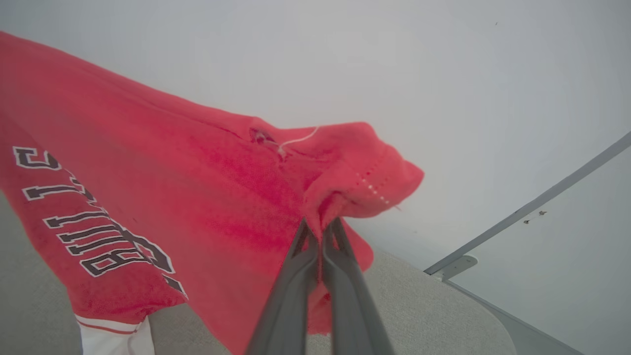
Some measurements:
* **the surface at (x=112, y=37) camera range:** 53 centimetres
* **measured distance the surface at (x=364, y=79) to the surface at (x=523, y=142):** 28 centimetres
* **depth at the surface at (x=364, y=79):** 40 centimetres
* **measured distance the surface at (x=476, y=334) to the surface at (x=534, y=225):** 27 centimetres
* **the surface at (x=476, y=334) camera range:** 41 centimetres
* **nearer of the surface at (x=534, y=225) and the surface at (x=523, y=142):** the surface at (x=523, y=142)
